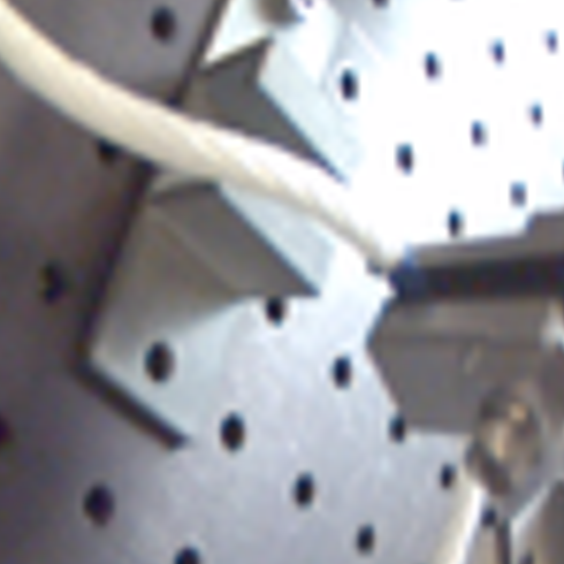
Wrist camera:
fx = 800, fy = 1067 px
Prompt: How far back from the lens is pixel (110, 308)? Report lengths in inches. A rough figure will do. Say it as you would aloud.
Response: Six inches.

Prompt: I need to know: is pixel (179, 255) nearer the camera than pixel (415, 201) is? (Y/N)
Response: Y.

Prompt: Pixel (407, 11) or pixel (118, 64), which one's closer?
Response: Pixel (118, 64).

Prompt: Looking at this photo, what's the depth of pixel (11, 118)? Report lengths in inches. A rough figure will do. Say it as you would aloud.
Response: Six inches.

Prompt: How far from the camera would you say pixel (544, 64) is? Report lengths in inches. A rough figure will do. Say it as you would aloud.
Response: Eleven inches.

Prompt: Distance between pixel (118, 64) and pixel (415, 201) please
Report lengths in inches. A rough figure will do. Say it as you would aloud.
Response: Four inches.

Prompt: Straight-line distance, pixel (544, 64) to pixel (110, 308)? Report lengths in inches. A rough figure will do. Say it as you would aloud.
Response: Seven inches.

